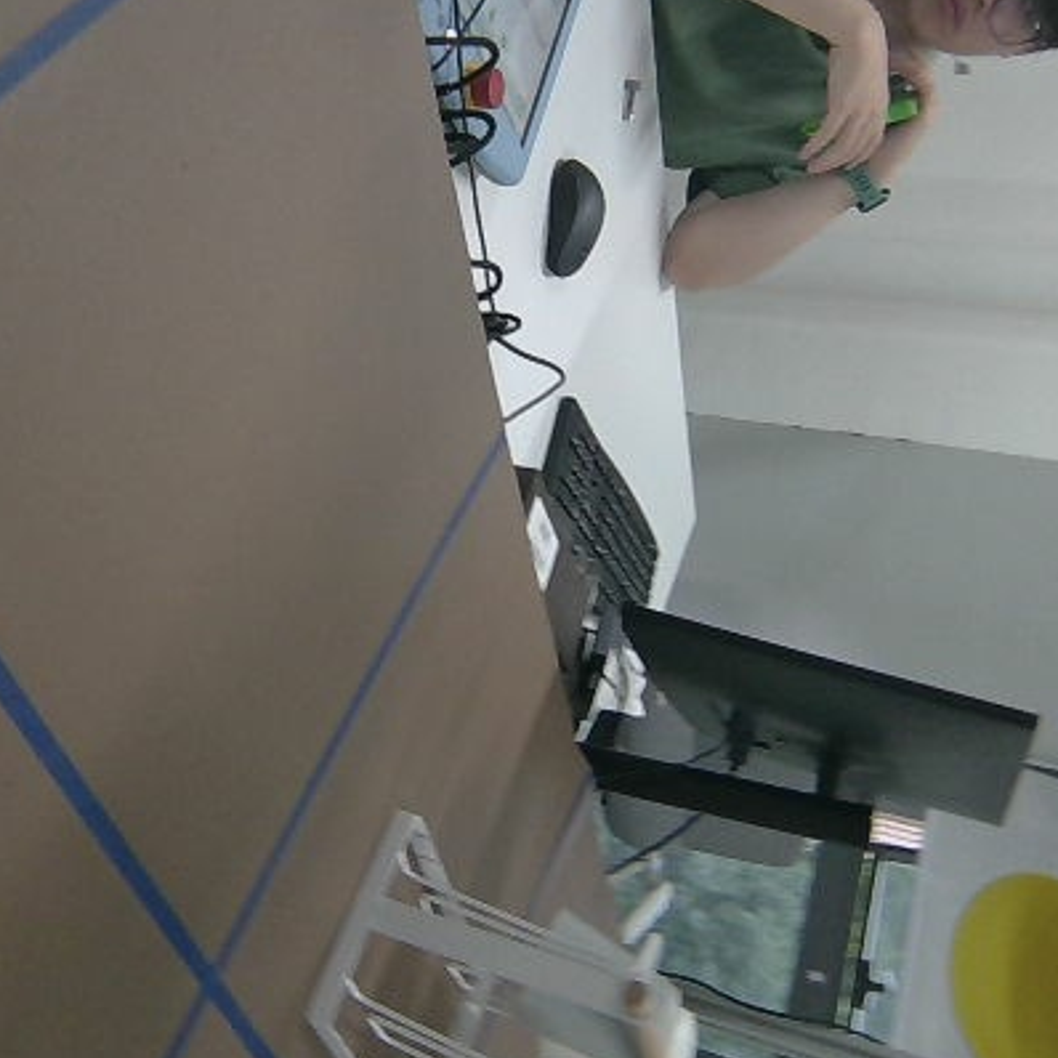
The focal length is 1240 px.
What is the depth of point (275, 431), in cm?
58.0
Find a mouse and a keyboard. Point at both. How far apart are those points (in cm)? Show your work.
Mouse: pixel (575, 192), depth ≈ 113.0 cm
Keyboard: pixel (610, 538), depth ≈ 136.9 cm
Difference across the image ≈ 34.3 cm
Depth difference = 136.9 - 113.0 = 23.9 cm
Total distance = √(difference across the image² + depth difference²) = √(34.3² + 23.9²) = 41.8 cm
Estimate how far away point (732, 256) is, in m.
1.46
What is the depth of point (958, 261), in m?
2.46
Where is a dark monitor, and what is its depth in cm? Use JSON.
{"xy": [889, 740], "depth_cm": 104.9}
